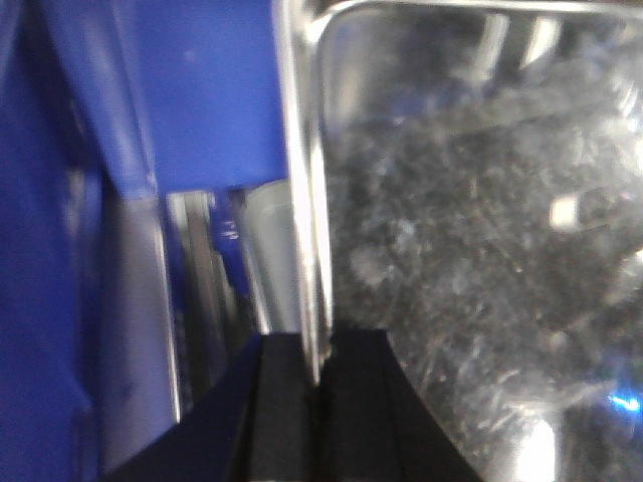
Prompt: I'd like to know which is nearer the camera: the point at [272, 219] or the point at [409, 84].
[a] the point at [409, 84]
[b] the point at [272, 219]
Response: a

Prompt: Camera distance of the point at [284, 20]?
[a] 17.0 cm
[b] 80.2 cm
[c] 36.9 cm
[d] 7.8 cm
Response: a

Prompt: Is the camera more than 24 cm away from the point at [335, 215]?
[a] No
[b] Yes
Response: a

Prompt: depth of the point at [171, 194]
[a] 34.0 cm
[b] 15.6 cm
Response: a

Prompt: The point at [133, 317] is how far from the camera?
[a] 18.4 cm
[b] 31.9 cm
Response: b

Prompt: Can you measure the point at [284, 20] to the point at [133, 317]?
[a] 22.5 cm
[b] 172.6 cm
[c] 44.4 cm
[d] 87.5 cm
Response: a

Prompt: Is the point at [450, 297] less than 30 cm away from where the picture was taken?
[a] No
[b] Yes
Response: b

